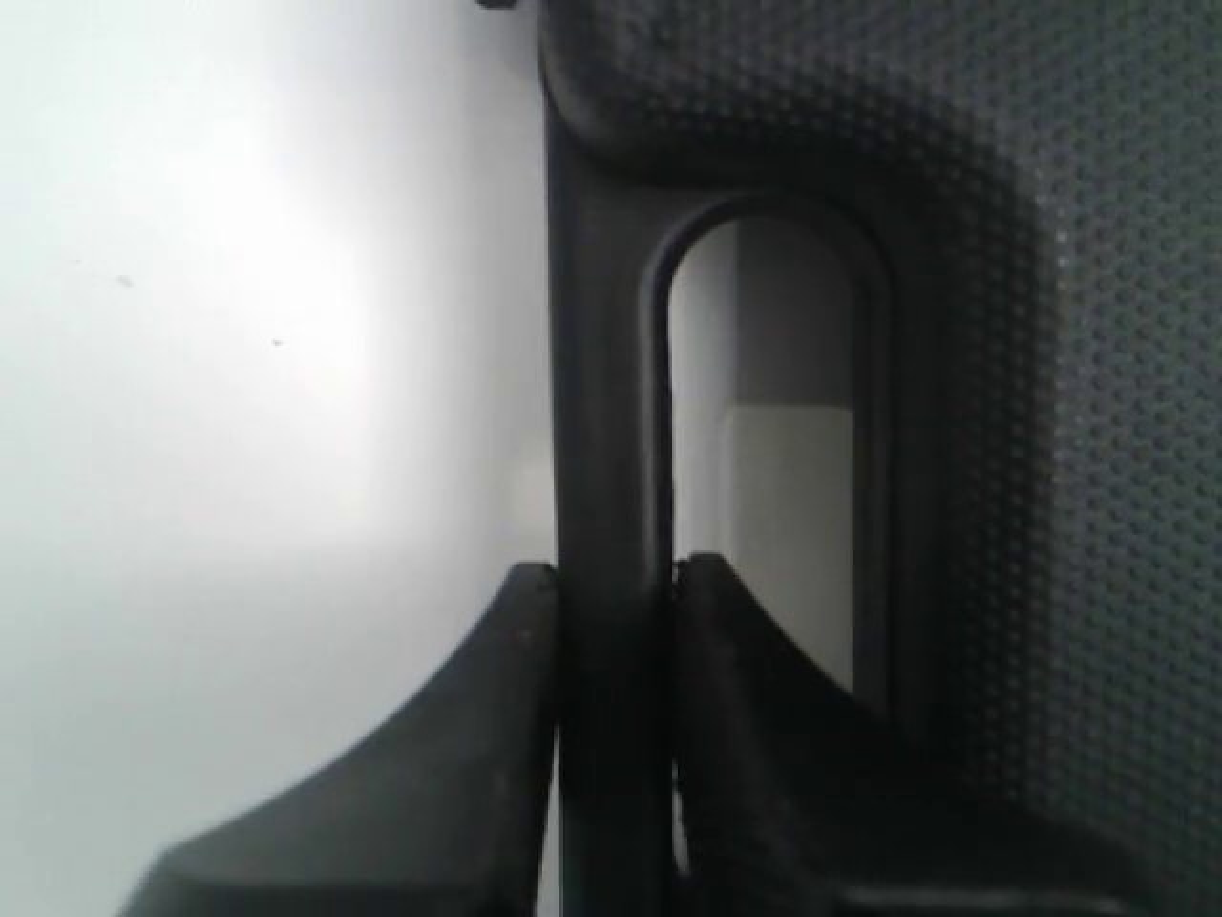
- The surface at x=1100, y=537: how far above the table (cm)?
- 5.4 centimeters
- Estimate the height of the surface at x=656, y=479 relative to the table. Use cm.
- 4.0 centimeters
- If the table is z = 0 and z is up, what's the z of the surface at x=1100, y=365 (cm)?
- 5.4 centimeters
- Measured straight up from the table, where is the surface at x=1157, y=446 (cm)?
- 5.4 centimeters
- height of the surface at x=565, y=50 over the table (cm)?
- 4.9 centimeters
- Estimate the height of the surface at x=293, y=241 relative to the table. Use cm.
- 0.0 centimeters
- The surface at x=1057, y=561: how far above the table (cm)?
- 5.5 centimeters
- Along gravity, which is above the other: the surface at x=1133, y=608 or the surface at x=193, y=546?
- the surface at x=1133, y=608
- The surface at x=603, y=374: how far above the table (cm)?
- 4.1 centimeters
